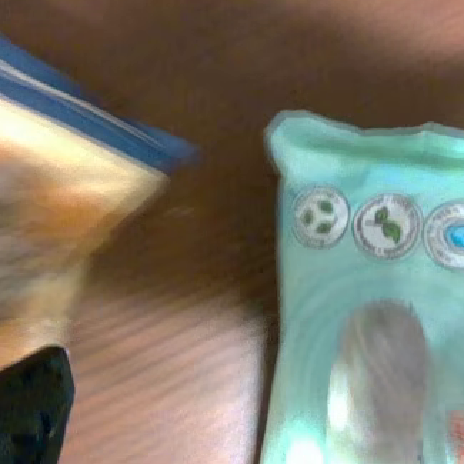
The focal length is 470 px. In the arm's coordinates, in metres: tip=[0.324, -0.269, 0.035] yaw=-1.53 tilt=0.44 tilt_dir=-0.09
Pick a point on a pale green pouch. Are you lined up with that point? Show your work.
Pale green pouch: at (391, 216)
Where the gripper would land: (277, 327)
Error right in the picture ≈ 0.025 m
Error up in the picture ≈ 0.032 m
Picture right, in the arm's axes = (cos(yaw), sin(yaw)) = (cos(-1.53), sin(-1.53)) = (0.041, -0.999)
Picture up, in the arm's axes = (-sin(yaw), cos(yaw)) = (0.999, 0.041)
Move = error right · picture right + error up · picture up = 0.025 · (0.041, -0.999) + 0.032 · (0.999, 0.041) = (0.033, -0.024) m
Target = tip + move = (0.324, -0.269) + (0.033, -0.024) = (0.357, -0.293) m
Distance to move = √(0.033² + (-0.024)²) = 0.041 m
Lined up (within 0.02 m)? 0.041 ≥ 0.02, so no
